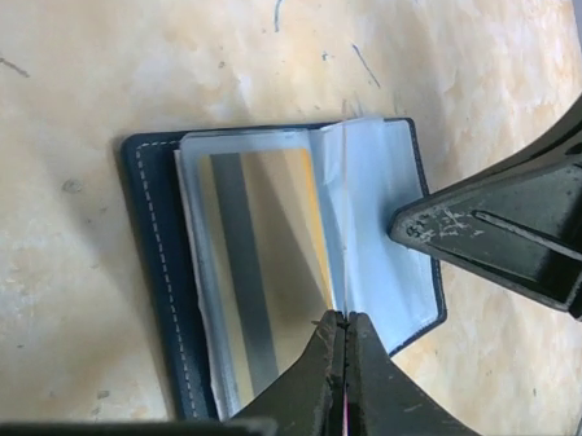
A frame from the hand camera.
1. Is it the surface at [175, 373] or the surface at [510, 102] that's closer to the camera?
surface at [175, 373]
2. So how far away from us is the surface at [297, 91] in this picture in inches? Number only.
9
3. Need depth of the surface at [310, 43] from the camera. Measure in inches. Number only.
9
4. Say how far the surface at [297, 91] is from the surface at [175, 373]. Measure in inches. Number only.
4
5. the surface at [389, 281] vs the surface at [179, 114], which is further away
surface at [389, 281]
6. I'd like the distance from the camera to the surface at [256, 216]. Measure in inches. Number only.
7
